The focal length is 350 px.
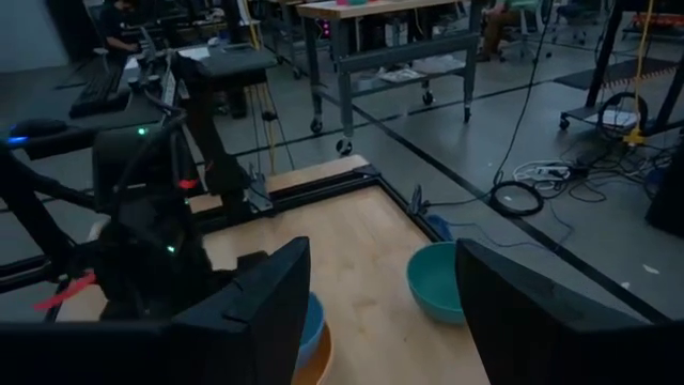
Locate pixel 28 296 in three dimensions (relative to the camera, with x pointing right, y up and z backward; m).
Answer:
(-0.641, -0.207, -0.697)

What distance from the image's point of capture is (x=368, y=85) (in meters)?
2.676

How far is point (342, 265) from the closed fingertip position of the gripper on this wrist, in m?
0.590

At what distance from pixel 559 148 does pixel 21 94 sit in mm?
5673

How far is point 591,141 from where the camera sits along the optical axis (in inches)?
103.17

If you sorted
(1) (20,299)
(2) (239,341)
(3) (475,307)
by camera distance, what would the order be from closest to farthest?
(2) (239,341) < (3) (475,307) < (1) (20,299)

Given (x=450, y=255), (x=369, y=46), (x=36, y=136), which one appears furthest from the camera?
(x=369, y=46)

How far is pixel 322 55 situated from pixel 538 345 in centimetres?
330.5

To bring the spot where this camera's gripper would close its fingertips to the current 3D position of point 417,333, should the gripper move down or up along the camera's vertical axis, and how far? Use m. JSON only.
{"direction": "down", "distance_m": 0.201}

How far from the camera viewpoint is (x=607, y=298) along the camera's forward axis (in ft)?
4.760

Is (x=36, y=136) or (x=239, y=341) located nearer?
(x=239, y=341)

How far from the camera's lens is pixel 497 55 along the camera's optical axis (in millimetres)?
4805

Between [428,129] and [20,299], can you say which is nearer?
[20,299]

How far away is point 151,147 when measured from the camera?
32.7cm

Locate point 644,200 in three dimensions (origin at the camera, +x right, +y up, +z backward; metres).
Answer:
(1.738, -0.034, -1.988)

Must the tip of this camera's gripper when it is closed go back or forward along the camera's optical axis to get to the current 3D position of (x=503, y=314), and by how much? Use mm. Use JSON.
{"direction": "back", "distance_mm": 35}

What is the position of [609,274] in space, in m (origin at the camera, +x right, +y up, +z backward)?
(1.202, -0.362, -1.559)

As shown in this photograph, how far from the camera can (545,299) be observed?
6.5cm

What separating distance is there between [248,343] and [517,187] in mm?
2391

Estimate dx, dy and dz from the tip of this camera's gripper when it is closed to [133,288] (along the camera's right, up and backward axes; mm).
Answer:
(-192, -62, -187)

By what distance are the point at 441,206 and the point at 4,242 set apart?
2717 mm

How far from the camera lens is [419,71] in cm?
281.9

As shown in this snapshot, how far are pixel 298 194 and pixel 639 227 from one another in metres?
1.907

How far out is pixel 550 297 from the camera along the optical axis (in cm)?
6.5

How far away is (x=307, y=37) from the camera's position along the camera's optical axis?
8.900ft

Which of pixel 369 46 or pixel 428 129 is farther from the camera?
pixel 428 129

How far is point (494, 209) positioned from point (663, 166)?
122.9cm
